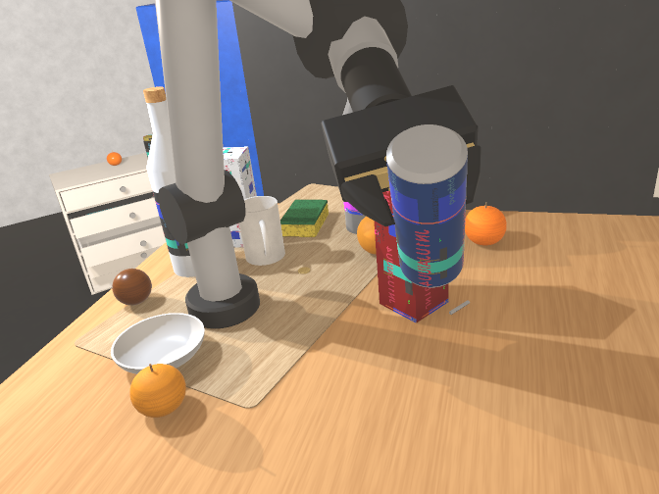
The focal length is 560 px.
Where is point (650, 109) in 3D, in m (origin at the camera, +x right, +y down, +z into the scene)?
(0.678, -0.291, 1.140)

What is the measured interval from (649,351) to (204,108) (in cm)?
60.7

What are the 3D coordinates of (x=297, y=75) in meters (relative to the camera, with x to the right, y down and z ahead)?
(-0.076, -0.409, 1.332)

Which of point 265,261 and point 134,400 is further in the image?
point 265,261

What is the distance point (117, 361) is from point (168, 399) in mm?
115

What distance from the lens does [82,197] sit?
8.257 ft

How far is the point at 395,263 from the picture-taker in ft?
2.453

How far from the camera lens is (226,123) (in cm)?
220.9

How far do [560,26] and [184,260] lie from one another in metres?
0.877

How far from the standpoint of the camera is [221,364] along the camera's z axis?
0.726 metres

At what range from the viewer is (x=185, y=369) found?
0.724 meters

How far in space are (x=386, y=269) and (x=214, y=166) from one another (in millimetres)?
268

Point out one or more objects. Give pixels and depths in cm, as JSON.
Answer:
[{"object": "ball", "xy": [131, 286], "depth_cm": 84.4}, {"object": "sponge", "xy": [304, 218], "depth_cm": 102.9}, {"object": "can", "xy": [429, 202], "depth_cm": 36.1}, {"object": "bowl", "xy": [158, 342], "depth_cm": 77.5}]

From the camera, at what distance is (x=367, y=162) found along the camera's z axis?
0.426 metres

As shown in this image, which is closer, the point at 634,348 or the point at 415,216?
the point at 415,216

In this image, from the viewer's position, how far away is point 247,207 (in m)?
0.963

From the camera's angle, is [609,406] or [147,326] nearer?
[609,406]

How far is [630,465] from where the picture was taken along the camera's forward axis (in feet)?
1.720
